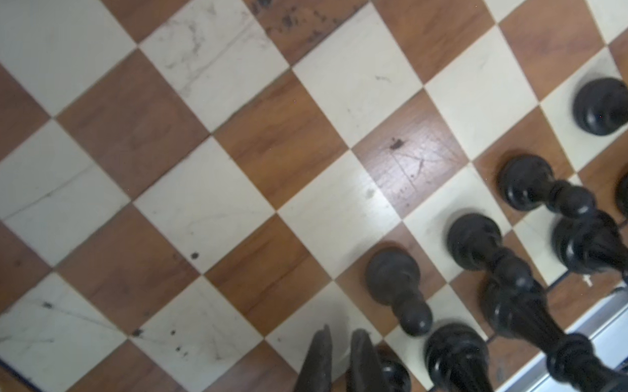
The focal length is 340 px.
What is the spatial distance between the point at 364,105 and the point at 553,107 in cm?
5.7

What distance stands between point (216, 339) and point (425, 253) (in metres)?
0.064

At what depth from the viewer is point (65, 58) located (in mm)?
81

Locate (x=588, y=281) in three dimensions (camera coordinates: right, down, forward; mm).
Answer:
(93, 27, 111)

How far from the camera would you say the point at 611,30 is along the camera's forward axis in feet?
0.287

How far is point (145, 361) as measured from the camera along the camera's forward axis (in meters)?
0.104

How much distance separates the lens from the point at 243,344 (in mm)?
105

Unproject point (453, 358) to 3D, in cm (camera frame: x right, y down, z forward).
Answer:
(4.2, 4.4, 10.3)

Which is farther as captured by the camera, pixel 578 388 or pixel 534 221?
pixel 534 221

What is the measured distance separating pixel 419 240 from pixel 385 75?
0.046m

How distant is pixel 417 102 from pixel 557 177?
5.1cm

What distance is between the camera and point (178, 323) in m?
0.101

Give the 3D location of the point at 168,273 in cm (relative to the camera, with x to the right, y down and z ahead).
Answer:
(-3.8, 1.9, 9.7)

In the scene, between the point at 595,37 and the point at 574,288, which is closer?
the point at 595,37

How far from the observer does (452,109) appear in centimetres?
9.0

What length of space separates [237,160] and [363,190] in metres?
0.035

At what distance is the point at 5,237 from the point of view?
91 mm

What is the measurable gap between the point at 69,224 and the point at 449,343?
0.356 ft

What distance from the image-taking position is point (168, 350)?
103mm

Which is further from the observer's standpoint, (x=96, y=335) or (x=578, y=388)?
(x=96, y=335)

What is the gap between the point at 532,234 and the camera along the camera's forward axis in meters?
0.104
